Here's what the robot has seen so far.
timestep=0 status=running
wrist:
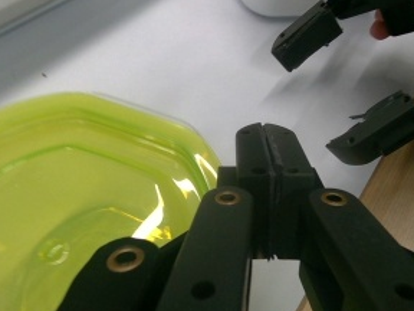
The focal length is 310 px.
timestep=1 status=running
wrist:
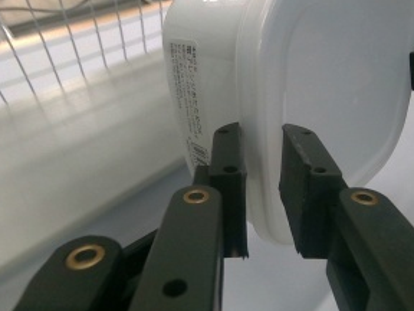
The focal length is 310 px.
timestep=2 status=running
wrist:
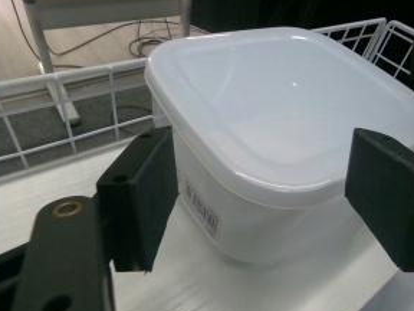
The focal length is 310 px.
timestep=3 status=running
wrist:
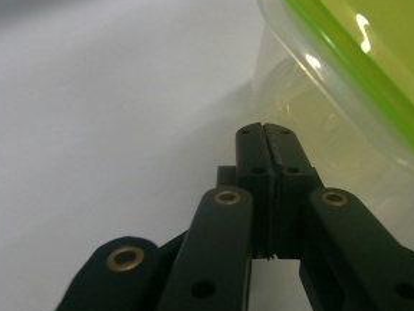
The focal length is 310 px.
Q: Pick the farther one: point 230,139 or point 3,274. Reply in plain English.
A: Point 230,139.
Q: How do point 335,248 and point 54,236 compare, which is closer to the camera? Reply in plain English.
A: Point 335,248, I think.
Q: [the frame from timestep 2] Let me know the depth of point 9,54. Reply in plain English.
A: 174.9 cm.
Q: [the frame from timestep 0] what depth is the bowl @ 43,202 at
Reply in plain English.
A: Around 15.6 cm.
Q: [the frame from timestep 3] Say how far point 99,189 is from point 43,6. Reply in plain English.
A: ~8.1 cm
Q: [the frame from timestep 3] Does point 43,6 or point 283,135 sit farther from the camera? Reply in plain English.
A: Point 43,6 lies farther out.
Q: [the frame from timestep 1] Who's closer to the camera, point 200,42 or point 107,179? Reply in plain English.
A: It looks like point 200,42 is nearer.
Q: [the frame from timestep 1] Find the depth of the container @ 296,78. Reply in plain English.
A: Looks like 12.9 cm.
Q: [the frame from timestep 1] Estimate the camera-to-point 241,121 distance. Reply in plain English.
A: Roughly 12.0 cm from the viewpoint.
